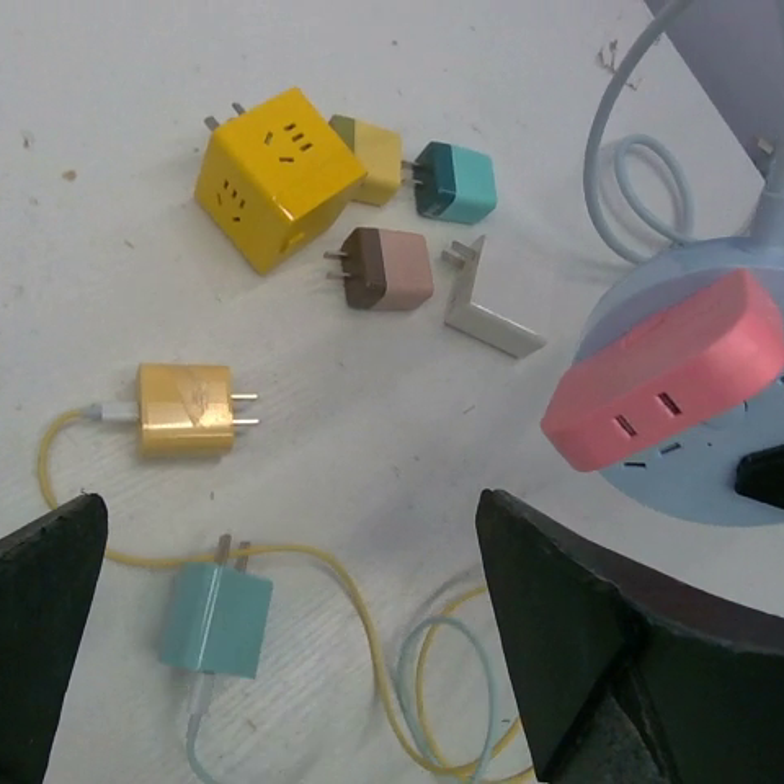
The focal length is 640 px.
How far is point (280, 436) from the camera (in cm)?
33.0
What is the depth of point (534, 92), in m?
0.475
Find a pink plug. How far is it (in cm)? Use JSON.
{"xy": [708, 351], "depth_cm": 15.1}
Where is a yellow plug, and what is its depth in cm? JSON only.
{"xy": [280, 175], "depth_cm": 30.4}
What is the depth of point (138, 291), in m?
0.324
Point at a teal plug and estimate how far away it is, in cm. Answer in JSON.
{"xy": [222, 603], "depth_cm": 26.6}
